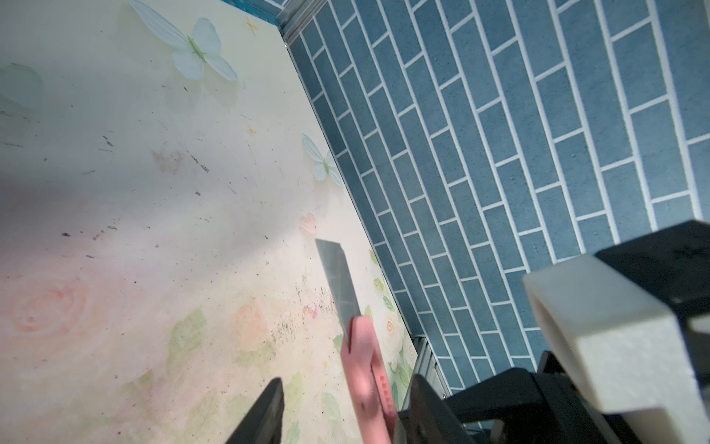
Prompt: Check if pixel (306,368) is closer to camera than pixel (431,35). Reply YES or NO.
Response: YES

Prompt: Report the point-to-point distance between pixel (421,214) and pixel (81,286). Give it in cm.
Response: 50.8cm

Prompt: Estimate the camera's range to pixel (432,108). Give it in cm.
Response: 45.9cm

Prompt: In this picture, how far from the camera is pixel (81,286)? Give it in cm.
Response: 18.6cm

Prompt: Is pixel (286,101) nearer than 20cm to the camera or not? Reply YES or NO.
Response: NO

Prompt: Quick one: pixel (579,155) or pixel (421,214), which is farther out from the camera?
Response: pixel (421,214)

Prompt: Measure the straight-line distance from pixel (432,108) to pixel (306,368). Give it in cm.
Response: 45.7cm

